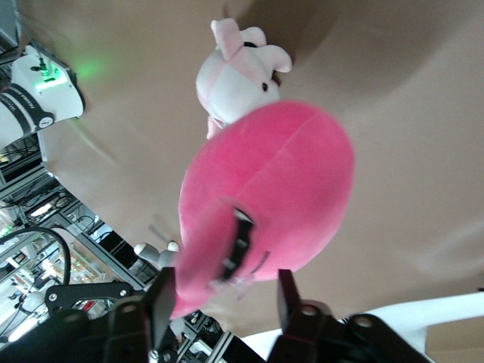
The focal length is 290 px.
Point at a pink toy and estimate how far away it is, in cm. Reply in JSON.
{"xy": [277, 165], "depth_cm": 21.5}
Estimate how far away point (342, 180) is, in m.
0.237
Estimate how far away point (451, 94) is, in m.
0.370
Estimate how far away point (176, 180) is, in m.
0.840
